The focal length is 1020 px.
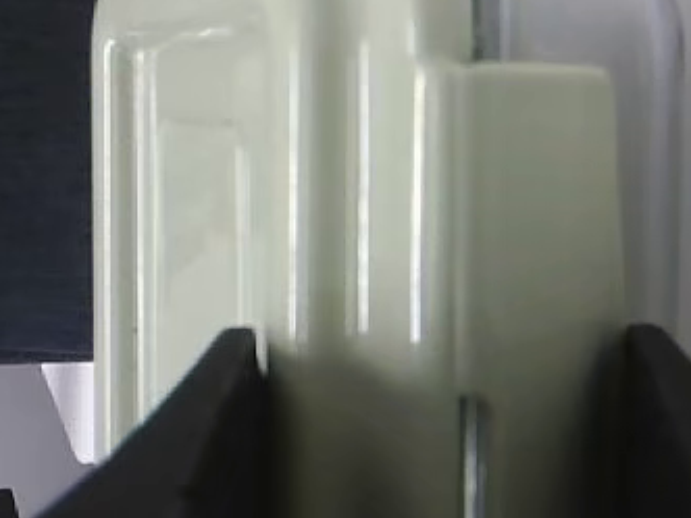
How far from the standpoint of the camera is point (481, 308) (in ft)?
0.30

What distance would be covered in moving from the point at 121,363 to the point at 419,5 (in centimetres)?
9.1

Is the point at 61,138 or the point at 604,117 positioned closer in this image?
the point at 604,117

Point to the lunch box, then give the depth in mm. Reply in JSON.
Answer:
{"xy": [361, 134], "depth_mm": 94}

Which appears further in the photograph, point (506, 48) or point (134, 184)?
point (134, 184)

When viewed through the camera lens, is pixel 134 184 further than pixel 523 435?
Yes

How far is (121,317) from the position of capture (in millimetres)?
160

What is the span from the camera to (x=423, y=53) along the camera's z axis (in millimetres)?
88

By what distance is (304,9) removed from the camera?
0.314ft

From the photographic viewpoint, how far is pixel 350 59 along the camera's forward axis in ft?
0.31

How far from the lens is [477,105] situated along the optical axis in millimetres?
87

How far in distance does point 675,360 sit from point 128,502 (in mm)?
55

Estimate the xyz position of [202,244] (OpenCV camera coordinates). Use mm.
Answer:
(-18, -2, 132)

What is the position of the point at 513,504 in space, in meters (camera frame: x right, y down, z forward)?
(0.016, 0.023, 0.095)

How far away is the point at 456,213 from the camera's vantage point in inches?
3.48

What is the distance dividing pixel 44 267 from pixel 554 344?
30.5cm

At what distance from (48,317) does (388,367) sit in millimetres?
314

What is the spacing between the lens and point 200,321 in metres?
0.13
